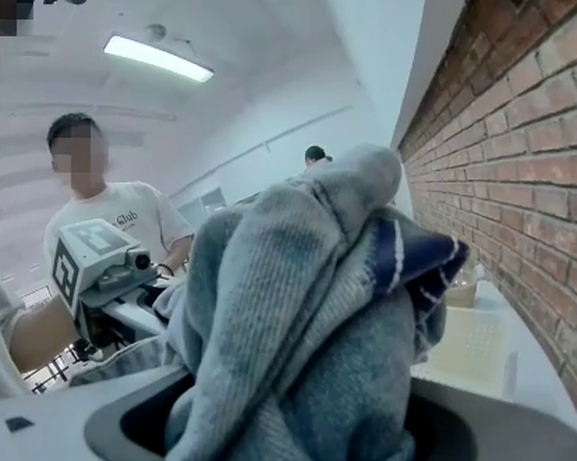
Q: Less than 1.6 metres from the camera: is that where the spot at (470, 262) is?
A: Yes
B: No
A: A: Yes
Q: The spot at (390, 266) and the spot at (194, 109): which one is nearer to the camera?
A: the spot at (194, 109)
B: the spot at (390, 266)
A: B: the spot at (390, 266)
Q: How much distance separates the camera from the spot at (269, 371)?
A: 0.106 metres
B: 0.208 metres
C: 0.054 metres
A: C: 0.054 metres
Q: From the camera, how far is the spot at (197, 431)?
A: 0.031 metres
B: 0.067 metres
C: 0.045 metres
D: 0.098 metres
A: C: 0.045 metres
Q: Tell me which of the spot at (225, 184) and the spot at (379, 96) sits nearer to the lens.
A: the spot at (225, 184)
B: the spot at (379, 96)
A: B: the spot at (379, 96)
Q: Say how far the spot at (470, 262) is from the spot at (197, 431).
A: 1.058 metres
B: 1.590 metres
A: A: 1.058 metres
